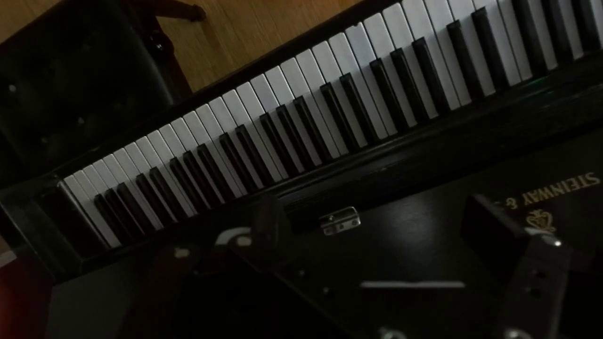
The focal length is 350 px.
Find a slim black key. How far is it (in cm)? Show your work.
Position in the image: (346, 79)
Edges: (344, 75), (374, 143)
Apparent size = √((374 - 344)² + (143 - 75)²) = 74 px
Real size ≈ 9.8 cm
Depth = focal length × real size / apparent size = 350 × 9.8 / 74 = 46.4 cm
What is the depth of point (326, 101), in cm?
45.8
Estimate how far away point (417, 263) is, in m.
0.334
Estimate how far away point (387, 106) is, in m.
0.448
